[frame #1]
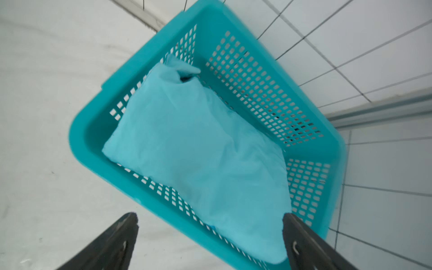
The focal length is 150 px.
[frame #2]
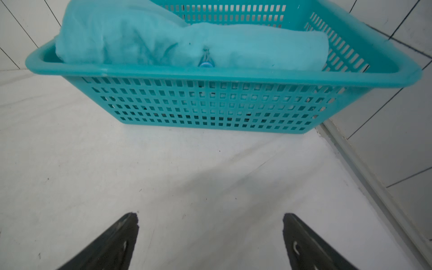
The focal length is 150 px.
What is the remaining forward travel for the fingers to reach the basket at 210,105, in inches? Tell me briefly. Roughly 4.3 inches.
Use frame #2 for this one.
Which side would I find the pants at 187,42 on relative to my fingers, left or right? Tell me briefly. Confirmed: left.
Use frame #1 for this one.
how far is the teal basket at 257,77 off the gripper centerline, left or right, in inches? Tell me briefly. Just about 2.9 inches right.
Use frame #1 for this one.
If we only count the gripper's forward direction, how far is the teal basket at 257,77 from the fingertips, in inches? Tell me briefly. Roughly 8.1 inches.
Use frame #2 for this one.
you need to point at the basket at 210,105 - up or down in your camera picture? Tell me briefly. Head up to aim at the basket at 210,105.
